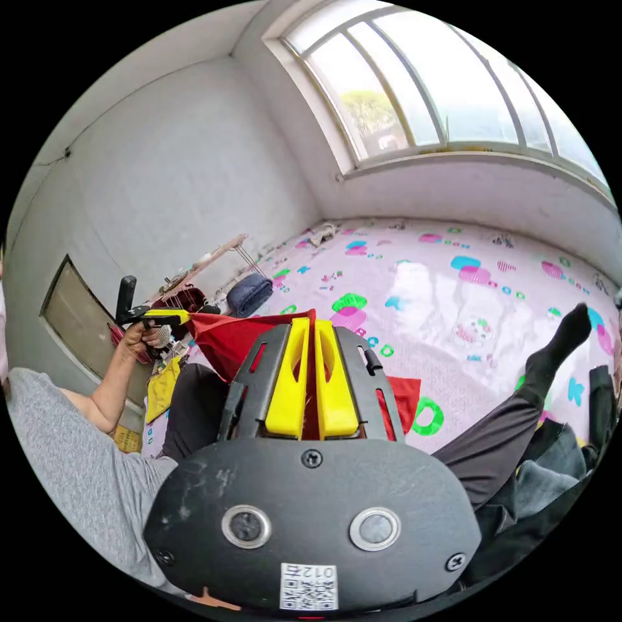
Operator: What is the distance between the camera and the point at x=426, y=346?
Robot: 0.62 m.
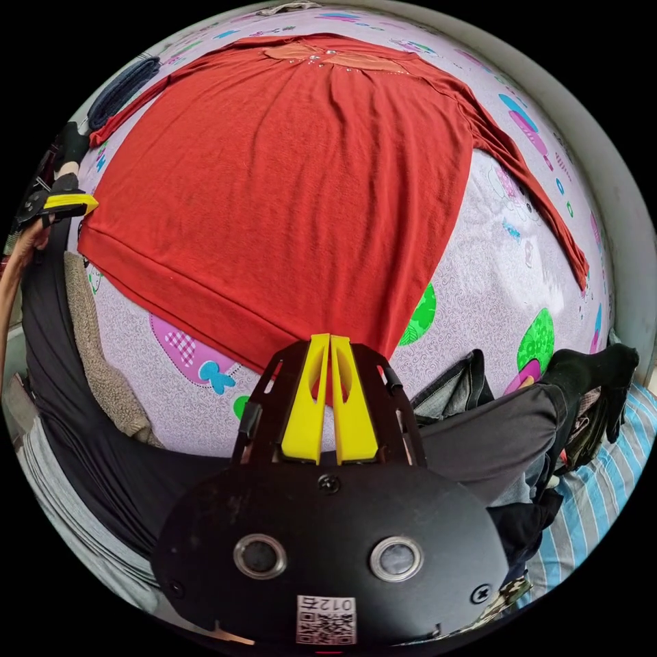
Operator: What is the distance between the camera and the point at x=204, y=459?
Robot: 0.28 m.
